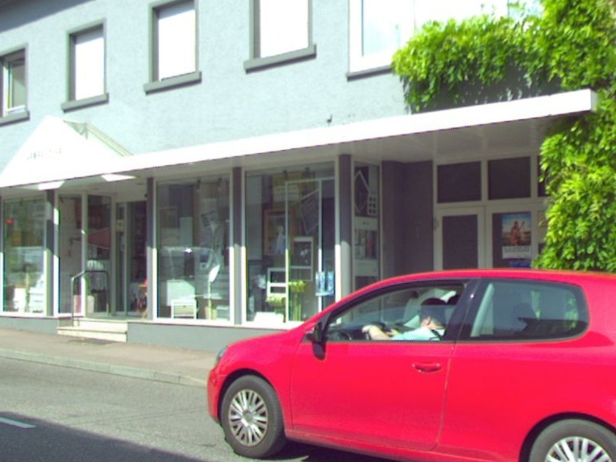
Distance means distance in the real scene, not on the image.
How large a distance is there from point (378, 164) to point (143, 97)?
4483mm

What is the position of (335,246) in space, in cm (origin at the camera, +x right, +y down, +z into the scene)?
(38, 21, 1128)

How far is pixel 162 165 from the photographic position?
12.1m

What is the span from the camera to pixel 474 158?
37.6 ft

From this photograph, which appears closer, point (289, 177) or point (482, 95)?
point (482, 95)

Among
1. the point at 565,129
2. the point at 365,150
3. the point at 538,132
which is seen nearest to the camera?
the point at 565,129

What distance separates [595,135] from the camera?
8.39 metres

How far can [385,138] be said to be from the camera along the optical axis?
965cm

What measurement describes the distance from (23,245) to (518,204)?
36.7 ft

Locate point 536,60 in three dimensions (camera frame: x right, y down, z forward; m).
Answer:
(2.55, -1.84, 9.00)

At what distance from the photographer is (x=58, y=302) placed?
15.7 metres

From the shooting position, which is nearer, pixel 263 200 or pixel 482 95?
pixel 482 95

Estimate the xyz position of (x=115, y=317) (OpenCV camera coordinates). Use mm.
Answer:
(-3889, 1692, 16246)

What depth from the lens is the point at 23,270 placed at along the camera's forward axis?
690 inches

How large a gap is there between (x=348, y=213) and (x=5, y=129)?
28.6 feet

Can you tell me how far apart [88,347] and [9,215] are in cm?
523

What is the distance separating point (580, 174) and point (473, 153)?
9.56ft

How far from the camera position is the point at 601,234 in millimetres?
8288

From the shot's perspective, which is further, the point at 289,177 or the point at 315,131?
the point at 289,177

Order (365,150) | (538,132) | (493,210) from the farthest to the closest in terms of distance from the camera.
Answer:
(493,210) > (365,150) > (538,132)

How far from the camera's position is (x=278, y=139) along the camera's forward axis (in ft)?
39.0

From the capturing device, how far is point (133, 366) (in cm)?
1175

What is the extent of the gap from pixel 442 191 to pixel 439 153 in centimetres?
100
